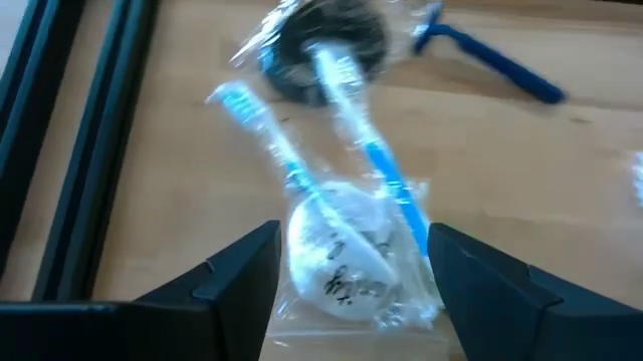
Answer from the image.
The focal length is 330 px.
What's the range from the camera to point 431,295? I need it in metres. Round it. 0.17
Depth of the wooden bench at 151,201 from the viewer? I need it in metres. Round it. 0.20
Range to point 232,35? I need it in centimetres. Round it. 23
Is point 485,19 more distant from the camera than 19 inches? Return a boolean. False
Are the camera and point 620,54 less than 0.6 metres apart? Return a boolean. True
